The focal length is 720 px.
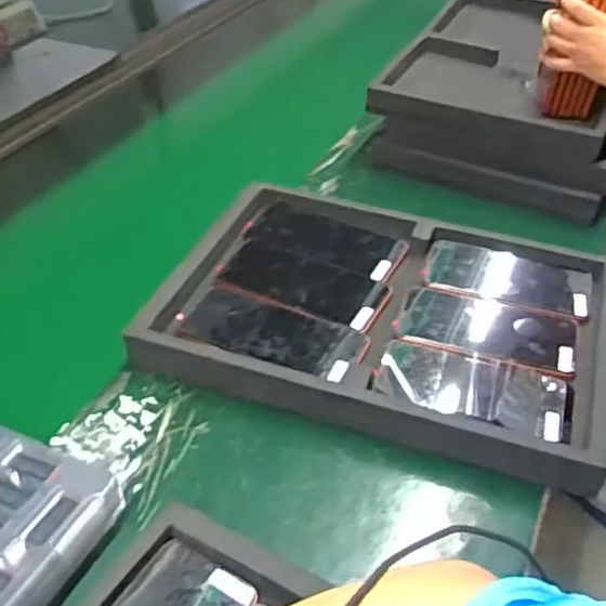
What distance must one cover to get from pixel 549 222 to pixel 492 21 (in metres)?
0.412

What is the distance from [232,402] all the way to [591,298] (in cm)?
37.9

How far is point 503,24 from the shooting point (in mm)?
1125

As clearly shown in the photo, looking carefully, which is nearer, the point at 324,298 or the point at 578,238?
the point at 324,298

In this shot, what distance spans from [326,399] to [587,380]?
0.237 metres

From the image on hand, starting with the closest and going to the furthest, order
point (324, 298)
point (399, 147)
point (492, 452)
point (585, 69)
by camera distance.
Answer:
point (492, 452) → point (324, 298) → point (585, 69) → point (399, 147)

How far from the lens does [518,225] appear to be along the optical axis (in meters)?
0.921

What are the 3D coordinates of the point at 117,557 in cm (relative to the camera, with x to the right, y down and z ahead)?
(-13.0, 18.0, 51.4)

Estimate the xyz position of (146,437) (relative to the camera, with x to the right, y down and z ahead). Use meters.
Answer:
(-0.132, 0.115, 0.621)

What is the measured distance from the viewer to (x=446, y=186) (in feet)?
3.153

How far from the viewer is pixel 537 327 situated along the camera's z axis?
0.679 metres

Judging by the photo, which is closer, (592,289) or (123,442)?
(123,442)

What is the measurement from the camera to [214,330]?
67.5cm

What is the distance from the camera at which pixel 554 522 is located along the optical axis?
1.273m

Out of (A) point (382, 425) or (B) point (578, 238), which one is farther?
(B) point (578, 238)

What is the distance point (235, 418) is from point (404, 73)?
578 millimetres

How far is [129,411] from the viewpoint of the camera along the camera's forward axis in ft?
2.103

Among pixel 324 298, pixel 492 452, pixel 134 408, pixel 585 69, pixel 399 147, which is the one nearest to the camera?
pixel 492 452

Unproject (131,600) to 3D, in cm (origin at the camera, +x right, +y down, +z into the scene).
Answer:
(-11.2, 19.5, 47.8)

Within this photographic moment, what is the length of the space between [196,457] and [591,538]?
0.999 m

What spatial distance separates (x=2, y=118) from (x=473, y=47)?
70.2 centimetres

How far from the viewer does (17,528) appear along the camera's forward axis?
0.502 m

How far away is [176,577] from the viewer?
0.492 m
